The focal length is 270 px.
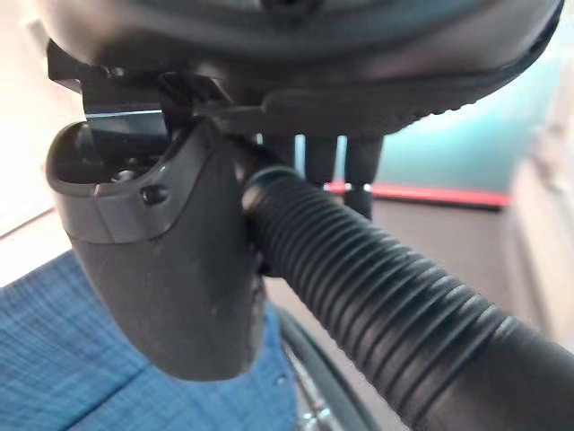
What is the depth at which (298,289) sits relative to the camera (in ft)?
0.219

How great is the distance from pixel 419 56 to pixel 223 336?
3.33 inches

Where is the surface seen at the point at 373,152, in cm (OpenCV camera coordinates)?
(3.6, -2.9, 11.0)

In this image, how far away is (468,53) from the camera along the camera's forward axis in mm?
46

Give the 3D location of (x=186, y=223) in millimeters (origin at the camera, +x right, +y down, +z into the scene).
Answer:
(-23, 0, 62)

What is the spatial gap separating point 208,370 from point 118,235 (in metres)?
0.056

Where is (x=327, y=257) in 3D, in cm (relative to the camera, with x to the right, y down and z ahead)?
(1.0, 0.8, 6.2)

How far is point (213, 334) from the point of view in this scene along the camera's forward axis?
0.081 metres

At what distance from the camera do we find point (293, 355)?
11.36 inches

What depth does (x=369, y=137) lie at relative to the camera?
0.314 feet

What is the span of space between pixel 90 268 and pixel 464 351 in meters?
0.079

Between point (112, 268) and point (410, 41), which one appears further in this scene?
point (112, 268)

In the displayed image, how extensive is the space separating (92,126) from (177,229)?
0.027 m

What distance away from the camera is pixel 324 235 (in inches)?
2.56

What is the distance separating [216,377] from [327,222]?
6.7 centimetres

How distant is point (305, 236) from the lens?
0.221ft

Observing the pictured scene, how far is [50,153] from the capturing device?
5.8 cm

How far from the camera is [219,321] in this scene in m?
0.080

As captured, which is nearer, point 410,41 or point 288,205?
point 410,41

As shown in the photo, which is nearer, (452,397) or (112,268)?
(452,397)

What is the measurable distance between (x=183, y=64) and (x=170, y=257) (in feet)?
0.131
